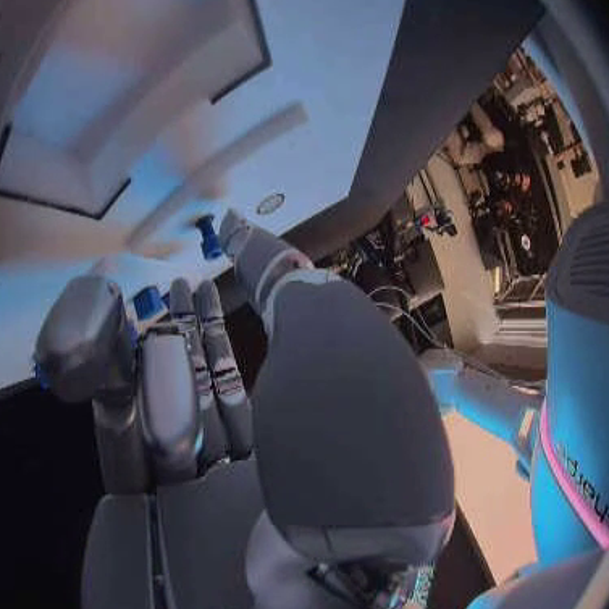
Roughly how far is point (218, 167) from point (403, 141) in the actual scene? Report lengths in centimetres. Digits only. 18.0
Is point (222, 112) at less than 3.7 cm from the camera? no
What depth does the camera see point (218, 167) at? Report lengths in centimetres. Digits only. 9.2
